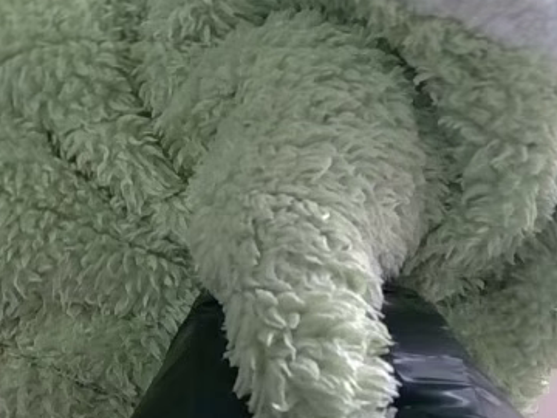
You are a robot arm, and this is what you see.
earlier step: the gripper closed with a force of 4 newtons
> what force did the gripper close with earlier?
4 newtons
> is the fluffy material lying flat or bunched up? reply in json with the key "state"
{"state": "bunched up"}
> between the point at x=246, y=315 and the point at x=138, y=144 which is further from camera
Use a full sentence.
Of the point at x=246, y=315 and the point at x=138, y=144, the more distant from the viewpoint is the point at x=138, y=144.
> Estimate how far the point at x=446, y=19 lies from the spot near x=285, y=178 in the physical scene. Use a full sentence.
The direct distance between the spot near x=285, y=178 and the point at x=446, y=19 works out to 26 mm.
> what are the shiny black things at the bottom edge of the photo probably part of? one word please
gripper
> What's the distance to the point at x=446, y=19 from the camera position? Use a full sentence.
In camera coordinates, the point at x=446, y=19 has a depth of 73 mm.
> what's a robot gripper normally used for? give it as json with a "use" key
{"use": "grabbing and holding things"}
